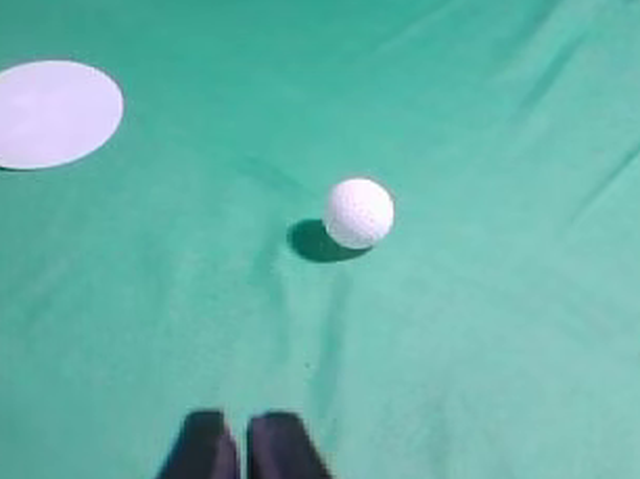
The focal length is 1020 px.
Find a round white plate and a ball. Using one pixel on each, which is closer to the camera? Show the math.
Round white plate: at (38, 113), depth ≈ 75.9 cm
Ball: at (358, 212), depth ≈ 58.2 cm
Comparison: 58.2 < 75.9
Closer: ball
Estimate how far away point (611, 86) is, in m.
0.71
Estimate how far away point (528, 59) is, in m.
0.75
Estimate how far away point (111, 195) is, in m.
0.68
